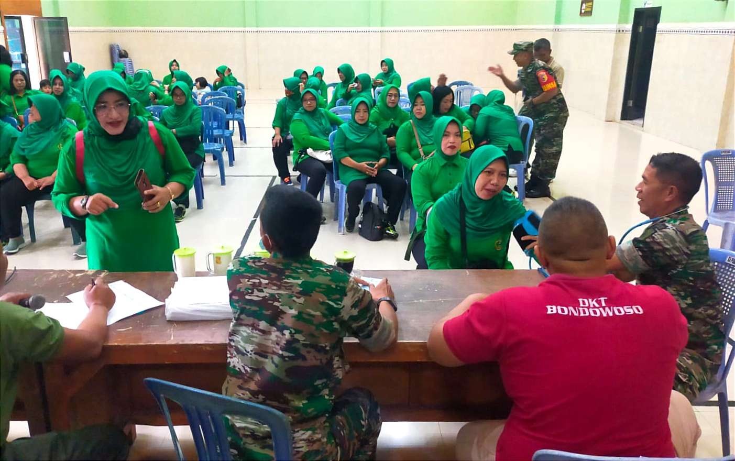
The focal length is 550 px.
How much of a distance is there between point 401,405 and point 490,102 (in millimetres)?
4103

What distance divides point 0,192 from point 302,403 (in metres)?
3.94

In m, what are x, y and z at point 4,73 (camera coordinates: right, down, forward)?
(-3.74, -1.62, 5.71)

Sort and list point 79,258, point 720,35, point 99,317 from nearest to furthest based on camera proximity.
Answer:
point 99,317, point 79,258, point 720,35

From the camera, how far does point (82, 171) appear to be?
2270mm

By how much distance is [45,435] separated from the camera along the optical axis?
1446 mm

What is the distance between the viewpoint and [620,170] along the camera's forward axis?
668 cm

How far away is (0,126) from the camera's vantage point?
4.30 metres

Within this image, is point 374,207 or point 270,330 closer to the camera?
point 270,330

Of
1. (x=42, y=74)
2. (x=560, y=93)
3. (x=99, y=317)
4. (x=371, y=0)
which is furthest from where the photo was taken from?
(x=371, y=0)

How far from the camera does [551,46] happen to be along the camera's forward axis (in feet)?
42.1

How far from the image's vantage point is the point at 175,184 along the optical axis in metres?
2.39

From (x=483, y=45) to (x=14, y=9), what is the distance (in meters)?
10.6

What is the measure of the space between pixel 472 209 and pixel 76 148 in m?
1.70

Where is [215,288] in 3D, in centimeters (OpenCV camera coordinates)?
(-48, 18, 176)

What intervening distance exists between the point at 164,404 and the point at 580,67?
1184cm

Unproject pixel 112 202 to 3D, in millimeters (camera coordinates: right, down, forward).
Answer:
(-1001, -108, 2176)

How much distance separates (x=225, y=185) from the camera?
6098 mm

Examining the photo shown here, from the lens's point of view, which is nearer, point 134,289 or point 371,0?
point 134,289

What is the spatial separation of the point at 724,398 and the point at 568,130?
8071 mm

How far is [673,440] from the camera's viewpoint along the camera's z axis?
59.8 inches

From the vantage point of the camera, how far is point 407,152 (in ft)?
15.7

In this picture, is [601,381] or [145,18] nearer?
[601,381]
